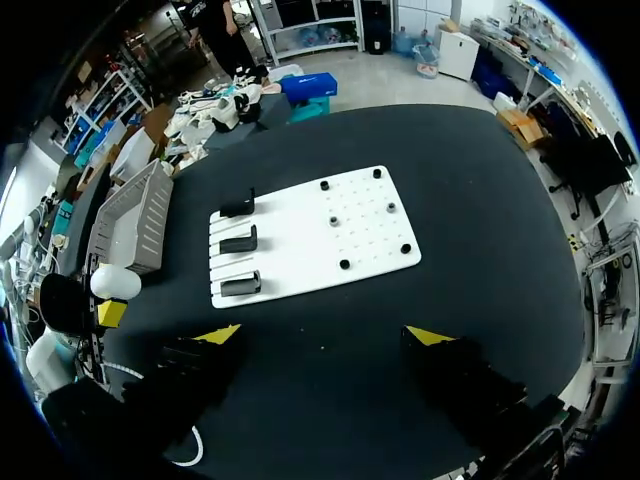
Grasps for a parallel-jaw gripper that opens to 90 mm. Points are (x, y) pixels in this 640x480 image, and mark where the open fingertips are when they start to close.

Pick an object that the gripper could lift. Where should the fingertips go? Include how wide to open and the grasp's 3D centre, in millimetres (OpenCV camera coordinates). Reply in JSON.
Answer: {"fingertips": [[246, 273], [249, 303]], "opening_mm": 42, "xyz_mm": [-102, 49, 266]}

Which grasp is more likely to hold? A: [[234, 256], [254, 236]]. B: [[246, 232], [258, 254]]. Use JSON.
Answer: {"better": "B", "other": "too_narrow"}

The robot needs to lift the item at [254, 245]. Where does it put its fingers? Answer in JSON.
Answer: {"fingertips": [[243, 233], [245, 260]]}

